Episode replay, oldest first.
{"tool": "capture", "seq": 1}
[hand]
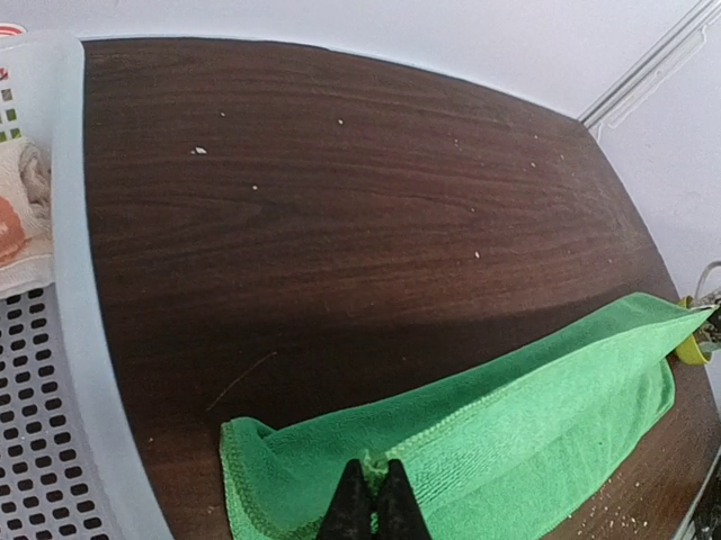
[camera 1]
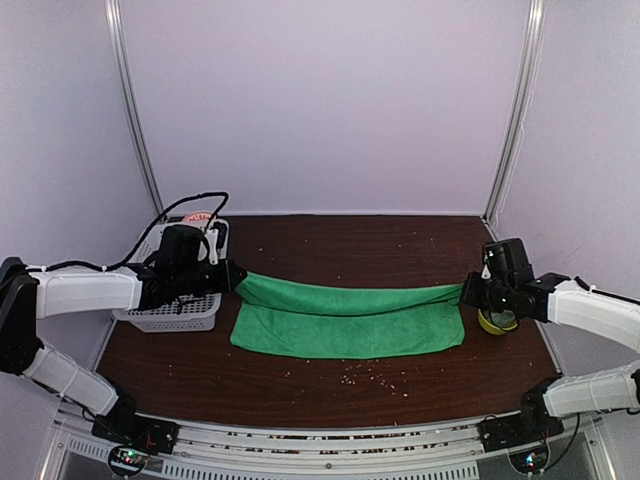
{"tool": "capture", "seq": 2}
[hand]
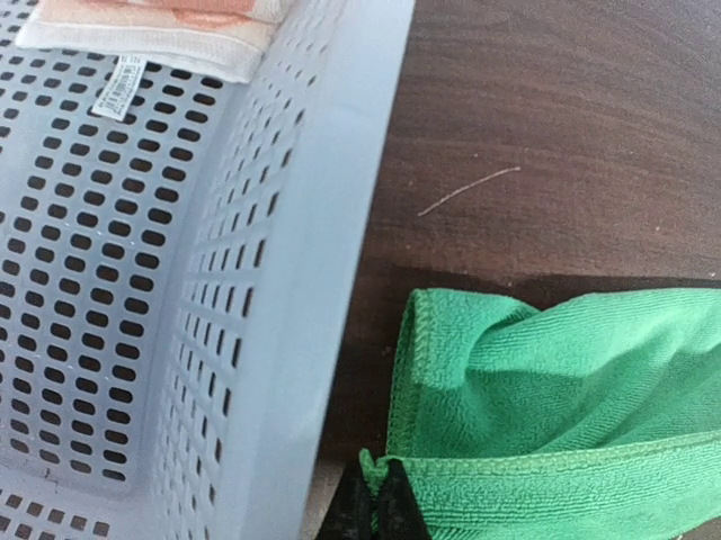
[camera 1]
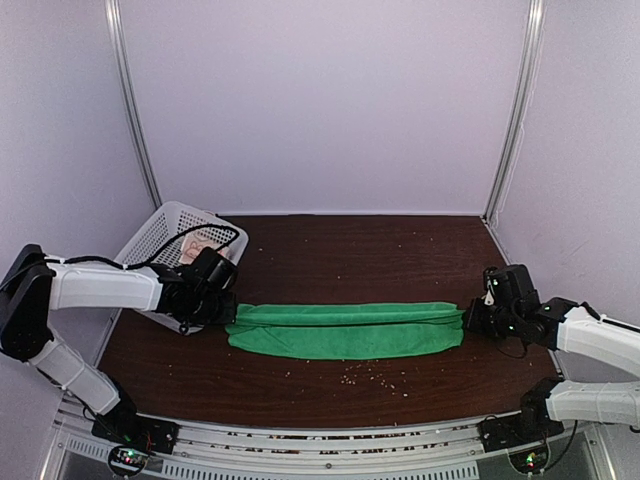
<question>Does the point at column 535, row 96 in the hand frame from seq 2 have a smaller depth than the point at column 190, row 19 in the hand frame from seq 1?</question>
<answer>yes</answer>
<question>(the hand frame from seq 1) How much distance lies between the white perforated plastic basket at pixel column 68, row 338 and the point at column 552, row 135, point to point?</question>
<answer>663 mm</answer>
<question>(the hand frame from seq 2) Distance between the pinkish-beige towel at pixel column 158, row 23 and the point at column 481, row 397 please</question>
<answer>217 mm</answer>
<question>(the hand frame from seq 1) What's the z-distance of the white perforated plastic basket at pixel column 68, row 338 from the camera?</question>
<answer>90 mm</answer>
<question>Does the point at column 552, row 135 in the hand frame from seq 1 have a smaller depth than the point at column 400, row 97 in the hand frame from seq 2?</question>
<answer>no</answer>
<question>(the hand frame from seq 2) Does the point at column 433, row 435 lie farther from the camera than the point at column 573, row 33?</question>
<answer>no</answer>
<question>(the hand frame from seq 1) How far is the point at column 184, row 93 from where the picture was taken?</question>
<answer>278 mm</answer>
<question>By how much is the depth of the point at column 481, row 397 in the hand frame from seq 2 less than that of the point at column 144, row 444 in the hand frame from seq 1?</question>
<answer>33 mm</answer>
